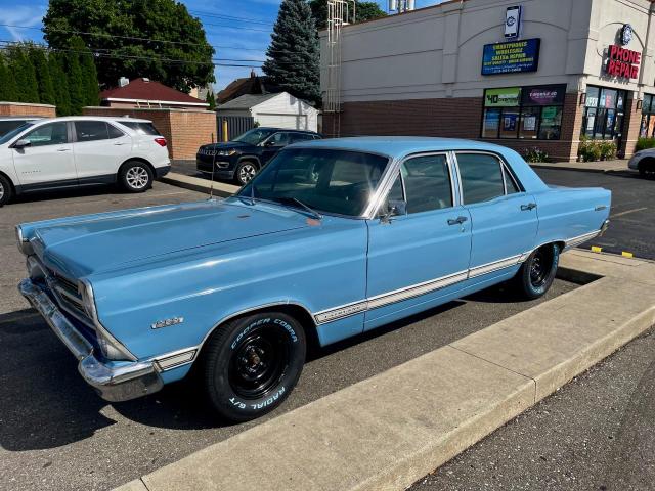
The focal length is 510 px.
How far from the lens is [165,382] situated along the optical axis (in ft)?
8.81

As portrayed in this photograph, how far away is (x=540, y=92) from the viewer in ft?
76.7

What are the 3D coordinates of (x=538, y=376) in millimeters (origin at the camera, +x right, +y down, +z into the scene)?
(1395, 868, 3363)

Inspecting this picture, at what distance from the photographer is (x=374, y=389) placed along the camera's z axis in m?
3.21

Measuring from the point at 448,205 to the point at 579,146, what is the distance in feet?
72.9

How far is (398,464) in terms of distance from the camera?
8.31 feet

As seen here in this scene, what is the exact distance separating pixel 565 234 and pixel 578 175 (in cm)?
1541

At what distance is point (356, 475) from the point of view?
245 centimetres

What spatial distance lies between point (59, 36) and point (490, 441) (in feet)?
171

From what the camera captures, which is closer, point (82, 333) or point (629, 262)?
point (82, 333)

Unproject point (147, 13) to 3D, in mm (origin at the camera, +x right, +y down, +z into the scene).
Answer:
(-15682, -20239, 44500)

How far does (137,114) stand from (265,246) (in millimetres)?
19991

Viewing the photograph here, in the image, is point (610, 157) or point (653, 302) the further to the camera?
point (610, 157)

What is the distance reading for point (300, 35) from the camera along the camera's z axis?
43.5 m

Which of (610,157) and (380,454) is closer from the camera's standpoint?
(380,454)

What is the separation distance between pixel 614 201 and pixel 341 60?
23.4 metres

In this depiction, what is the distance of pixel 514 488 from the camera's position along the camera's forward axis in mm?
2604

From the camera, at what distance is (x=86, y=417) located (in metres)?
3.10

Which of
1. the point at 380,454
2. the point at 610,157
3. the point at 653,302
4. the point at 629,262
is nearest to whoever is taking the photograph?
the point at 380,454

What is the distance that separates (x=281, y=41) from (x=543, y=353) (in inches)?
1743

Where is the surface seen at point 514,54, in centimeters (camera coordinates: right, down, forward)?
(876, -895, 2391)

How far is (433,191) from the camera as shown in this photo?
4039mm

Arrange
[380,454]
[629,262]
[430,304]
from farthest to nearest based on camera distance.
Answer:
[629,262] → [430,304] → [380,454]
